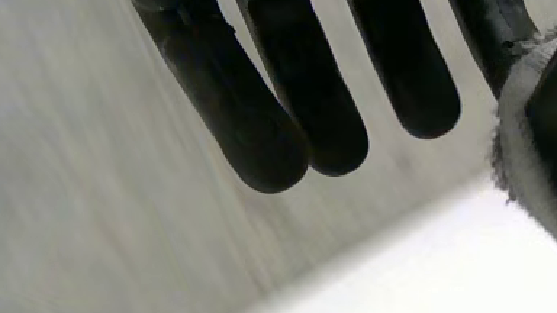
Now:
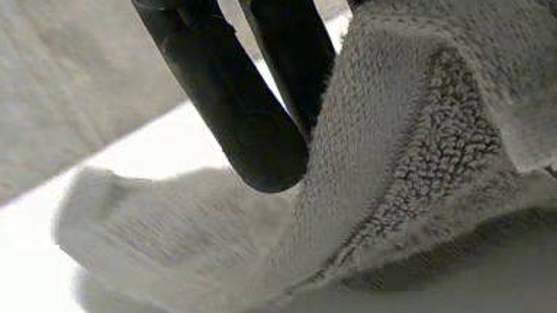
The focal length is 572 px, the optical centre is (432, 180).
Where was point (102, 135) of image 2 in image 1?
[277, 285]
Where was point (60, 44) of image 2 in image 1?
[253, 200]
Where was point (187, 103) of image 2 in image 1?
[355, 256]
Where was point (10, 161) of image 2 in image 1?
[197, 309]
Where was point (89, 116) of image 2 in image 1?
[268, 267]
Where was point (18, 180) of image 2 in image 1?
out of view
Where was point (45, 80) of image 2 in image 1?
[237, 234]
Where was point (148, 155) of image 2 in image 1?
out of view
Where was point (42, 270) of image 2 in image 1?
out of view
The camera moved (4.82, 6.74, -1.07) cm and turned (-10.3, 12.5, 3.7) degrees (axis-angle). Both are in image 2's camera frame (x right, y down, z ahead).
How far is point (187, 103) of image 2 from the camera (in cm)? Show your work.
Same point in image 1: (355, 256)
Lens distortion: small
Corrected for the turn = (355, 256) rotated by (10.3, -12.5, -3.7) degrees = (225, 163)
Shift in y = 163 - 103 = 60 px
Pixels from centre = 163 - 180 = -17 px
Depth = (focal length * move down - pixels from centre * move ahead) / shift = (572 * 6.74 - (-17) * (-1.07)) / 60 = (3855.28 - 18.19) / 60 = 3837.09 / 60 = 64.0 cm
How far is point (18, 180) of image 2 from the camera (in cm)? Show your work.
Same point in image 1: out of view, so can't triangulate
Estimated depth ≈ 53.3 cm
